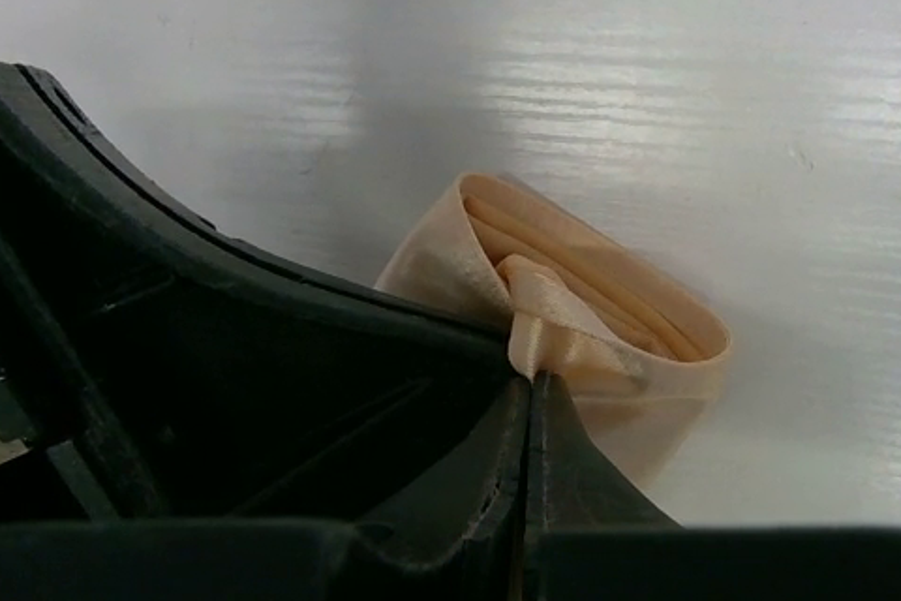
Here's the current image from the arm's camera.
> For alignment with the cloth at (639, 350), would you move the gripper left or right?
right
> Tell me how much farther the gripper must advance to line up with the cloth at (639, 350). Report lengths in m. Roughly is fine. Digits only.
0.01
